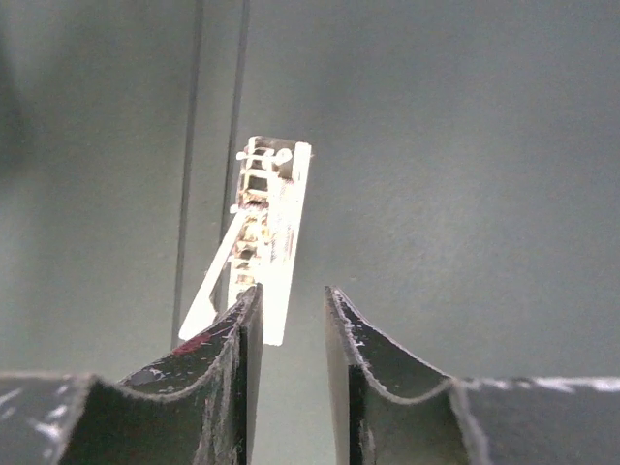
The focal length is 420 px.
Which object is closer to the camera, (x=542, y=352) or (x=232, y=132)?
(x=232, y=132)

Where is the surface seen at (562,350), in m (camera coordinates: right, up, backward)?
(0.132, -0.061, -0.218)

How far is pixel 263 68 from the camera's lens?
18.4cm

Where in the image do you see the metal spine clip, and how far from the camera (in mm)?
(268,223), 197 mm

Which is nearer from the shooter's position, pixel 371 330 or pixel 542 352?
pixel 371 330

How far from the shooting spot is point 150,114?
0.615 feet

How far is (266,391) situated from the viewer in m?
0.221

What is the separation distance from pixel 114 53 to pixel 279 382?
0.176 meters

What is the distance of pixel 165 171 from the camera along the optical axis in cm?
19.4

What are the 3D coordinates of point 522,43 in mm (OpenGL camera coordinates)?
(93, 83, -183)

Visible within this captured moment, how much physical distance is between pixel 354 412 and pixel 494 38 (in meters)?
0.176

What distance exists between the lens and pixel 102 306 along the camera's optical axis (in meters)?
0.209

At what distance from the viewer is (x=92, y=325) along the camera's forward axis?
8.31 inches

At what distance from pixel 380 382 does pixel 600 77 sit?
7.51 inches

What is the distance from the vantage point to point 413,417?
4.4 centimetres

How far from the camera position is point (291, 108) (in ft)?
0.616

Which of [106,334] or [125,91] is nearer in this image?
[125,91]

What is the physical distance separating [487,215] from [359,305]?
75 mm
